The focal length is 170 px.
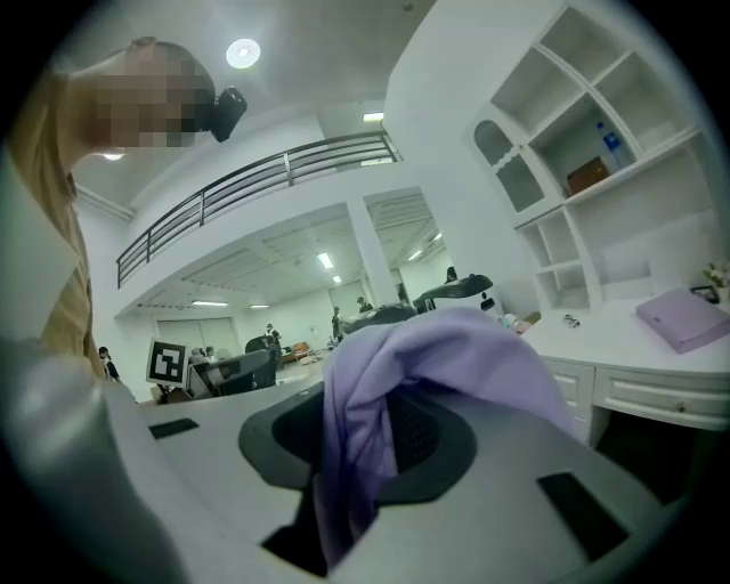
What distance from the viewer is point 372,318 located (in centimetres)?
104.1

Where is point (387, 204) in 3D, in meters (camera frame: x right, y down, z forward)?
(0.399, -1.391, 2.641)

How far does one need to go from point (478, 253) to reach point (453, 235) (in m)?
0.390

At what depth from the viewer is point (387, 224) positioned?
11.184 feet

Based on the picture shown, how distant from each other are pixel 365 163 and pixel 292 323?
4796mm

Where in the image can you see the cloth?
[445,354]

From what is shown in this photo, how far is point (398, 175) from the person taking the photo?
77.01 inches

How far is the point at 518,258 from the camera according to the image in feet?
3.340

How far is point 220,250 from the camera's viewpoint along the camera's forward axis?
197.3cm

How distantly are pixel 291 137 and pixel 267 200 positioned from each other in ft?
5.265

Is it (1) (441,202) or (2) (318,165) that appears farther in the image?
(2) (318,165)

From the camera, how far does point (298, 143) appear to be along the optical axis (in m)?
2.300

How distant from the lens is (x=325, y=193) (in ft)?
6.232

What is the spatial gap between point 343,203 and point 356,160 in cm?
90.8

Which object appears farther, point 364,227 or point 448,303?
point 364,227

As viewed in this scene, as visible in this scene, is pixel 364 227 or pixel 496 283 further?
pixel 364 227

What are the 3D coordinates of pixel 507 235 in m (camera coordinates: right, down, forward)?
(1.099, -0.413, 1.059)

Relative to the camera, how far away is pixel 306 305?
5358mm
